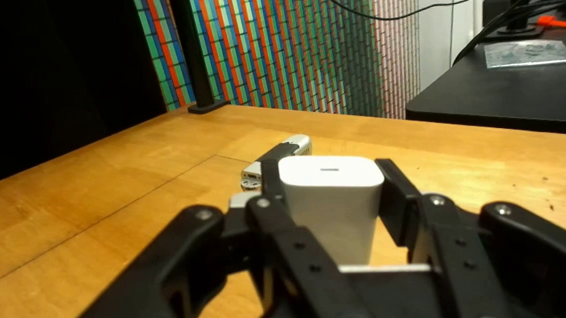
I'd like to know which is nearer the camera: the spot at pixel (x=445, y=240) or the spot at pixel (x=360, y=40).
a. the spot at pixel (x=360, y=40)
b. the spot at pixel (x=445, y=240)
b. the spot at pixel (x=445, y=240)

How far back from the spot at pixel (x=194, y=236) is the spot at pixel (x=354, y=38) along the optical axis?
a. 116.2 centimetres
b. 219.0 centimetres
a. 116.2 centimetres

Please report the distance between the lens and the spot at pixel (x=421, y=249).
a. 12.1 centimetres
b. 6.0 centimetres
a. 12.1 centimetres

